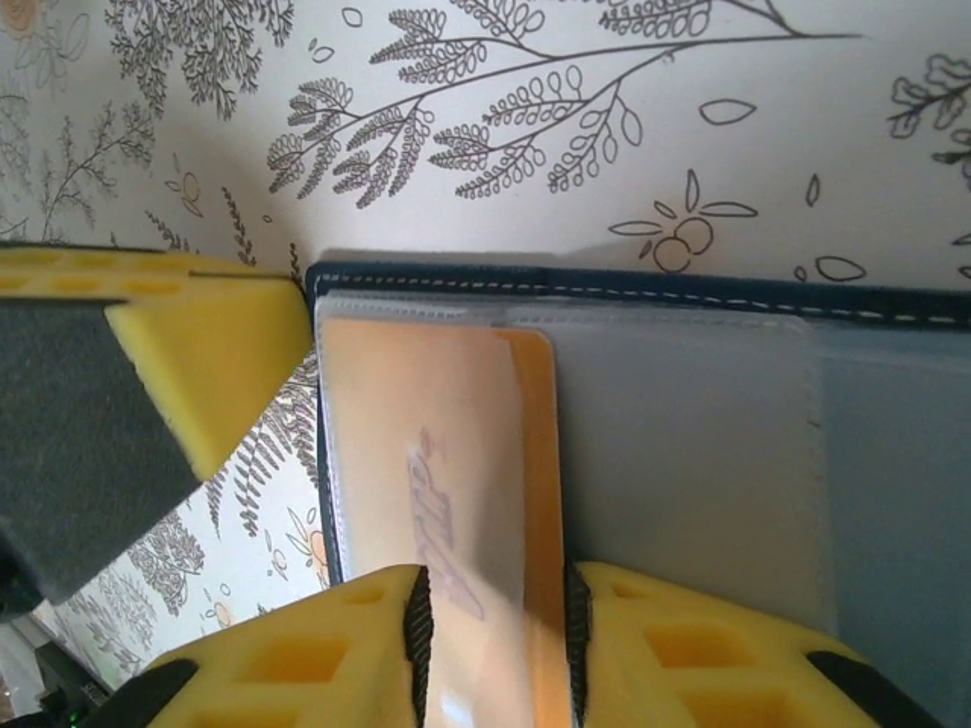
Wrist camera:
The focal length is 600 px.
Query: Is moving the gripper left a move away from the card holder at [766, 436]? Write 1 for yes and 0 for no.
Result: 1
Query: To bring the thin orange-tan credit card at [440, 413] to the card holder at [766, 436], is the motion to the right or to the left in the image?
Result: right
